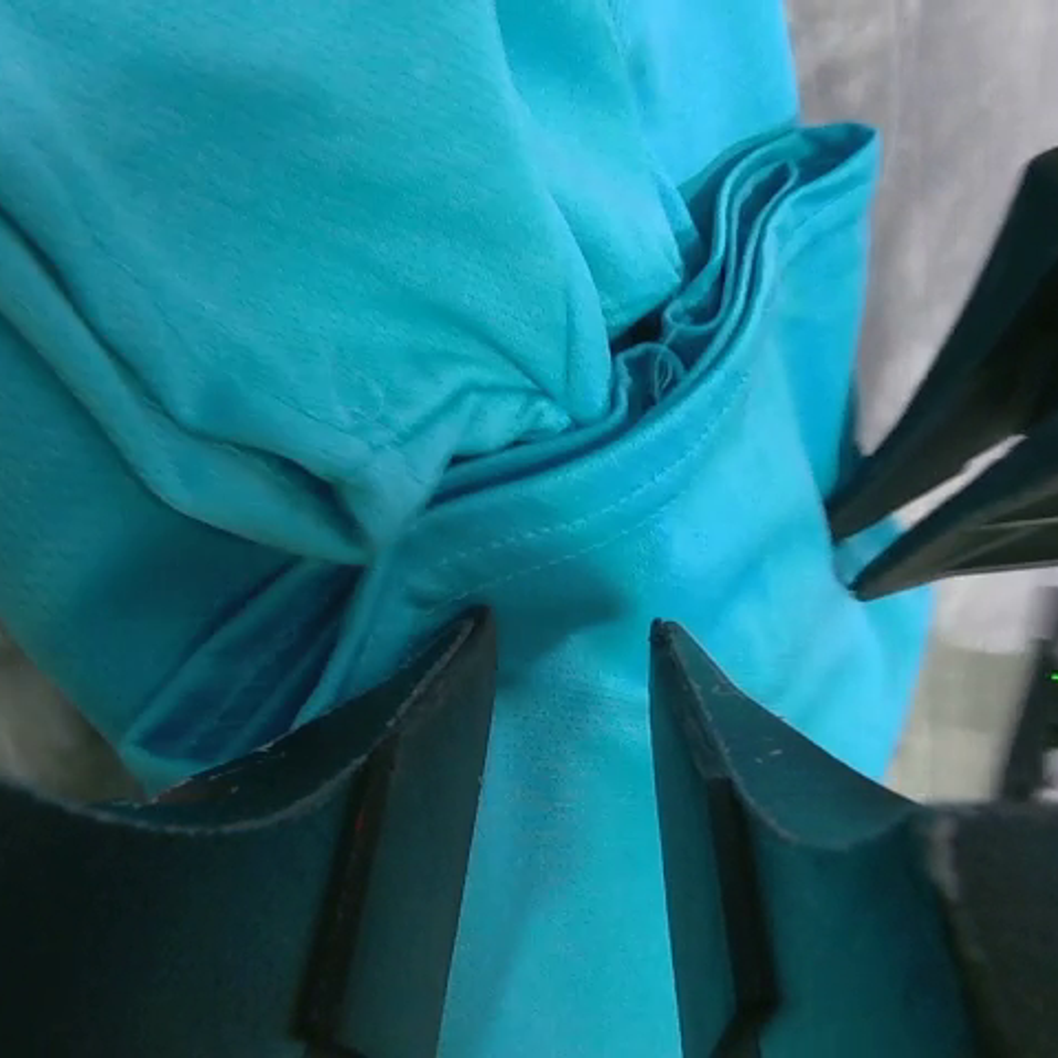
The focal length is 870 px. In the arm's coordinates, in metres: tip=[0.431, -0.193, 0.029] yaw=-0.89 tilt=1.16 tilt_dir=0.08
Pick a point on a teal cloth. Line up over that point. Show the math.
Teal cloth: at (281, 375)
Spot straight below the gripper: (529, 632)
Error right in the image ≈ -0.054 m
Error up in the image ≈ 0.038 m
Image right, in the arm's axes = (cos(yaw), sin(yaw)) = (cos(-0.89), sin(-0.89)) = (0.629, -0.777)
Image up, in the arm's axes = (-sin(yaw), cos(yaw)) = (0.777, 0.629)
Move = error right × image right + error up × image up = -0.054 × (0.629, -0.777) + 0.038 × (0.777, 0.629) = (-0.004, 0.066) m
New position = tip + move = (0.431, -0.193) + (-0.004, 0.066) = (0.427, -0.127) m
Distance to move = √((-0.004)² + 0.066²) = 0.066 m
Lined up before the move (within 0.02 m)? 0.066 ≥ 0.02, so no
